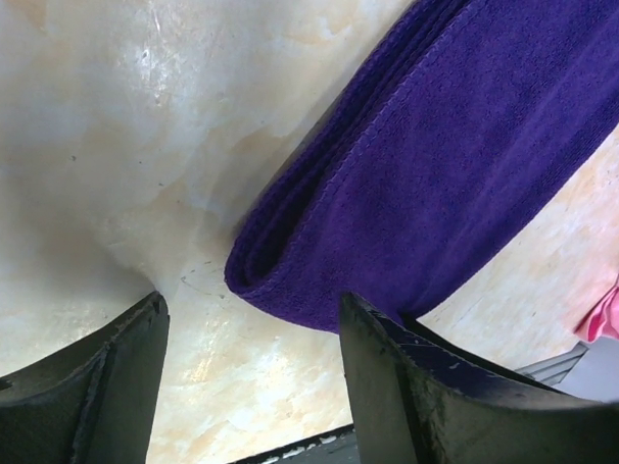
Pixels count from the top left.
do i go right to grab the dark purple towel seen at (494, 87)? yep
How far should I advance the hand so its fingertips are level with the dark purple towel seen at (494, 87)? Close to 7cm.
